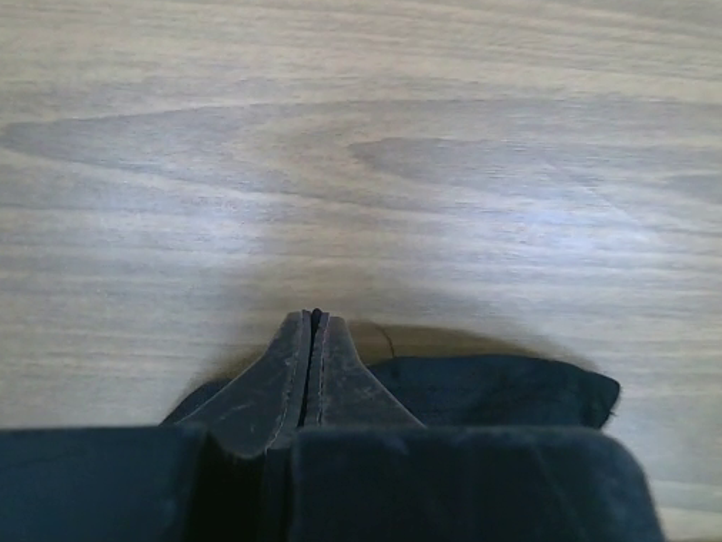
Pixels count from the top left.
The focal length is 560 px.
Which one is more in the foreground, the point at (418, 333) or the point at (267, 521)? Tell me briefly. The point at (267, 521), by the look of it.
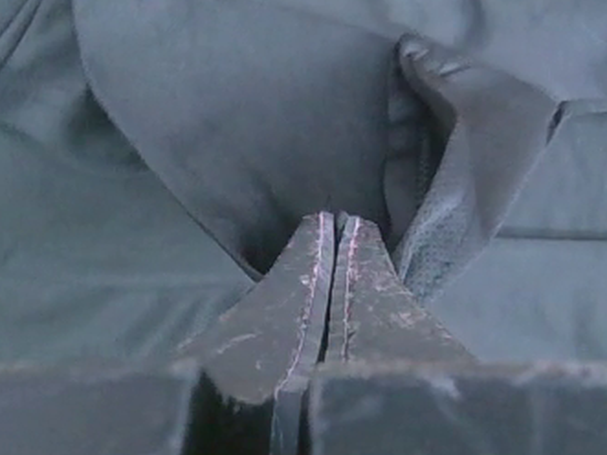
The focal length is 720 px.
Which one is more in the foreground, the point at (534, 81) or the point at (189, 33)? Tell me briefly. The point at (189, 33), by the look of it.
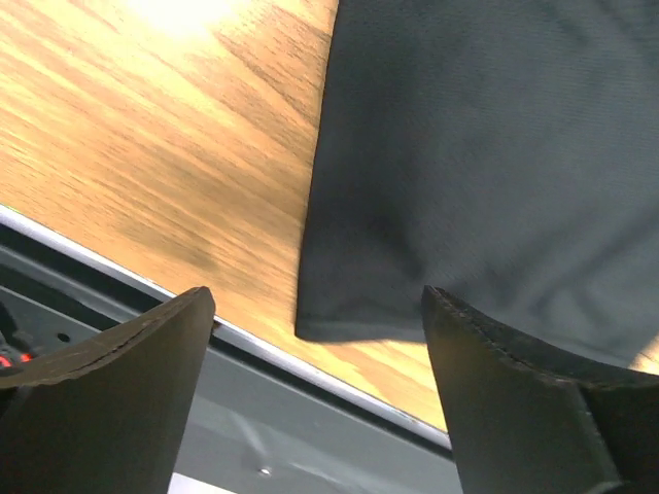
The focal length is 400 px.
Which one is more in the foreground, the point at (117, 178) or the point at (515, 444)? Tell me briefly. The point at (515, 444), by the look of it.
